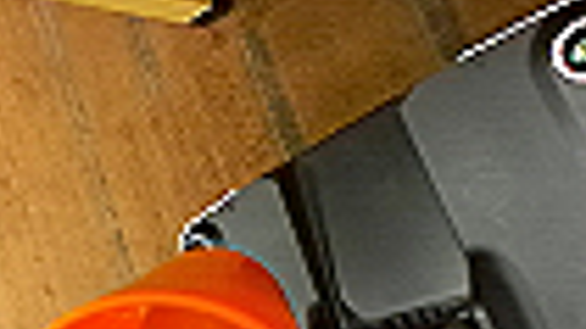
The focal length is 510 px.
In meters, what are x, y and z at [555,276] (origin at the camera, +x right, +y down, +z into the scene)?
(0.236, 0.102, 0.485)

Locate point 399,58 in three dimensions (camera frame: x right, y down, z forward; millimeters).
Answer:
(170, -173, 860)

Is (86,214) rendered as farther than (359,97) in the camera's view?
Yes

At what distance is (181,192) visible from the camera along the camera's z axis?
1168 millimetres

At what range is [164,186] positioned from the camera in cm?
120.0

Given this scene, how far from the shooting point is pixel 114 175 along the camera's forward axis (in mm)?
1303

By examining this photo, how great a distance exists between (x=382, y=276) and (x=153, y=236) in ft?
2.609

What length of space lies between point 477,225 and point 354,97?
430 millimetres

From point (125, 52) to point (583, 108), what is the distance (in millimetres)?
1021

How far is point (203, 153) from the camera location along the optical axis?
1112 millimetres

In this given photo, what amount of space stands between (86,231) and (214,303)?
4.623 feet

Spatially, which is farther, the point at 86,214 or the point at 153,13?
the point at 86,214

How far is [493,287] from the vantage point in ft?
1.633

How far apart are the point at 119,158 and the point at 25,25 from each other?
0.564 meters

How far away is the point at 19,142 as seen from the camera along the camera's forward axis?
155.3cm

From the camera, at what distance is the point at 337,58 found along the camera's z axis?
3.004ft

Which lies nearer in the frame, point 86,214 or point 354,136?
point 354,136

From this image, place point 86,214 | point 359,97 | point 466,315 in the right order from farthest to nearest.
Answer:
point 86,214, point 359,97, point 466,315

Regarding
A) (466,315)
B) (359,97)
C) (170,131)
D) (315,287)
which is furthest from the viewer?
(170,131)

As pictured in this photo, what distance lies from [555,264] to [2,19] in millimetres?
1643

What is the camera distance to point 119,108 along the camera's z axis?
4.117ft

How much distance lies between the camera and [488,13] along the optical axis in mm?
789

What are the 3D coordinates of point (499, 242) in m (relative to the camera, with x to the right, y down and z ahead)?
(0.197, 0.076, 0.510)
